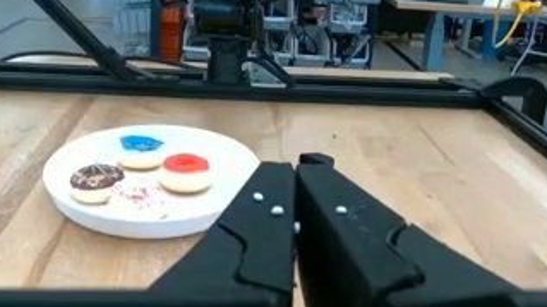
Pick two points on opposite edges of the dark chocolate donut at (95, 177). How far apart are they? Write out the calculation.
Actual size ≈ 4.4 cm
Edge pixels: (71, 176), (122, 176)
Size in the image = 122 - 71 = 51 px
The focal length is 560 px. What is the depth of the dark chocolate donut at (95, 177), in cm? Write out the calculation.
Depth = focal length * actual size / size in the image = 560 * 4.4 / 51 = 48.3 cm
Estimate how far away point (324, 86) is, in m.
0.79
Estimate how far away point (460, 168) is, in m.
0.57
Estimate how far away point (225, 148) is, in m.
0.55
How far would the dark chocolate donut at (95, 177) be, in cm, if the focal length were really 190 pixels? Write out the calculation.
Depth = focal length * actual size / size in the image = 190 * 4.4 / 51 = 16.4 cm
